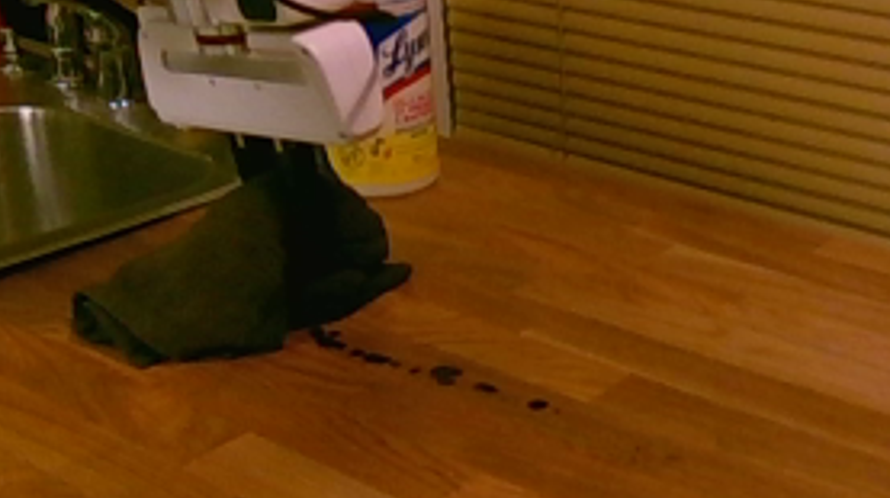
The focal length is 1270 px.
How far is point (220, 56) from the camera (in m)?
0.833
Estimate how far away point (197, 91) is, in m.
0.860
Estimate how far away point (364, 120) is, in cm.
79.7
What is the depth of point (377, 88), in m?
0.802
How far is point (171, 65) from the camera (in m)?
0.867
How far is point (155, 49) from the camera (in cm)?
86.4
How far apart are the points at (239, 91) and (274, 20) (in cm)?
8.8
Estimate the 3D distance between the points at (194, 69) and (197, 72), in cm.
0.6
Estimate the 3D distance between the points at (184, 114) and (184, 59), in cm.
4.0
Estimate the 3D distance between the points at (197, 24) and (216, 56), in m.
0.047
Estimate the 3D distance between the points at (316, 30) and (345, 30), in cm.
1.9
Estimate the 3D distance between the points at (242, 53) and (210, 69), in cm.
3.9
